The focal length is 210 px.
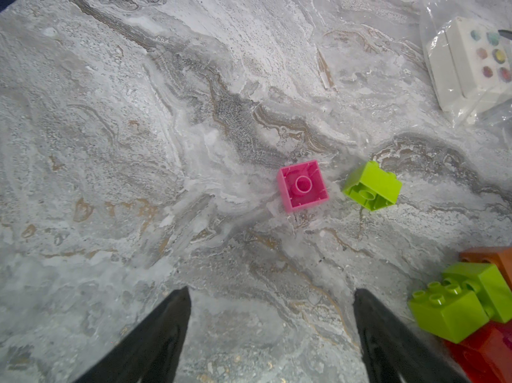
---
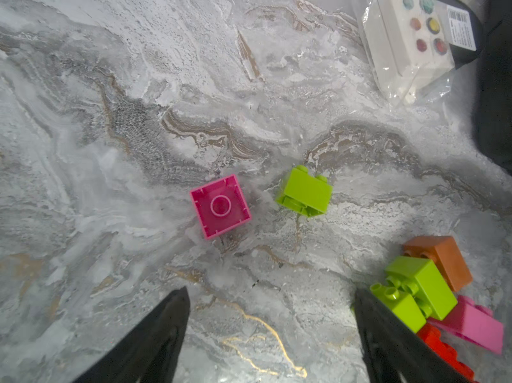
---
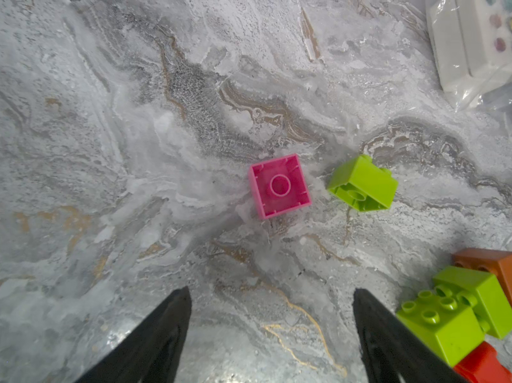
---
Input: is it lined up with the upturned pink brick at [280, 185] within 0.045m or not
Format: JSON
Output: {"answer": true}
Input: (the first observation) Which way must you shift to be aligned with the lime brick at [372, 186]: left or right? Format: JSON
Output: {"answer": "right"}
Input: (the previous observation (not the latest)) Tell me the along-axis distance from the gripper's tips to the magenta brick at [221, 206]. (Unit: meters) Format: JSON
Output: {"answer_m": 0.061}
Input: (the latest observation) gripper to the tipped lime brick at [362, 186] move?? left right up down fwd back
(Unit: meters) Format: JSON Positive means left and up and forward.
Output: {"left_m": -0.057, "up_m": 0.025, "forward_m": 0.056}
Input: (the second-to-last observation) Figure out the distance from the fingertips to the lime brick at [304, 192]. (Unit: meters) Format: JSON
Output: {"answer_m": 0.069}
